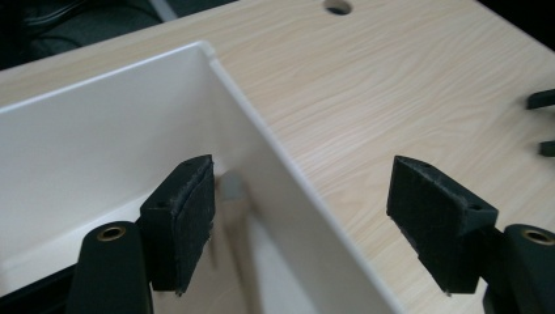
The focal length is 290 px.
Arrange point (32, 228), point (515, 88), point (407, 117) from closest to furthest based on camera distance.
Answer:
point (32, 228) < point (407, 117) < point (515, 88)

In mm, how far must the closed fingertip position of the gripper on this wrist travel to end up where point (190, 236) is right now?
51

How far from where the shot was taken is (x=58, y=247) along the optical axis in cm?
25.1

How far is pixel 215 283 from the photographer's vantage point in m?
0.252

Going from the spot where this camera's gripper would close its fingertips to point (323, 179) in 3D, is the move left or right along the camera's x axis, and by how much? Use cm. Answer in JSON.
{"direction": "right", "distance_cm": 4.1}

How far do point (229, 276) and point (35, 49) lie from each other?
146.8cm

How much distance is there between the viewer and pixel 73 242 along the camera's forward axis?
254 mm

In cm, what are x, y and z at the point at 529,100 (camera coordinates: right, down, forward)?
(34.2, -7.8, 38.3)

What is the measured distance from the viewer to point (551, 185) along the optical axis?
0.334 metres

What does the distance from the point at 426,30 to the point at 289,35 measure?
229 mm

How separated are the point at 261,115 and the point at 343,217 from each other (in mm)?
153

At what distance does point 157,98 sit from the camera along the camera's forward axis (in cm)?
21.7

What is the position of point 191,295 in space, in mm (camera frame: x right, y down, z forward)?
(-75, 120, 246)

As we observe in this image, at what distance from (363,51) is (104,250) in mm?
434

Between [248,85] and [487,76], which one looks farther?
[487,76]

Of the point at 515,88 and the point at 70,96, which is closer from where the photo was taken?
the point at 70,96

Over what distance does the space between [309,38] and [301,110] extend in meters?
0.138

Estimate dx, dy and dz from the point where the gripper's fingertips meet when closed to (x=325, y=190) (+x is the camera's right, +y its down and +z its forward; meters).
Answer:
(0.041, 0.028, 0.190)

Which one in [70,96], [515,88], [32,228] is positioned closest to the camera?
[70,96]

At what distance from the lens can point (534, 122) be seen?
38.4 cm

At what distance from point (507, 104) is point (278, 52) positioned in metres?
0.331

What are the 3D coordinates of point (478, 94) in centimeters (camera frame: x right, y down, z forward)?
(28.6, -8.9, 40.1)

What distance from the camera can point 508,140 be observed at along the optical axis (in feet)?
1.189

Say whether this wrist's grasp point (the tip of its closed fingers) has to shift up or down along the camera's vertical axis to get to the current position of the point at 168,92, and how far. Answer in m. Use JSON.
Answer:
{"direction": "up", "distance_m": 0.057}

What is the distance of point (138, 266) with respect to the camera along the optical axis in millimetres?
57

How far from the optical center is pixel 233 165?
0.283 m

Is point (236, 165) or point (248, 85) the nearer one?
point (236, 165)
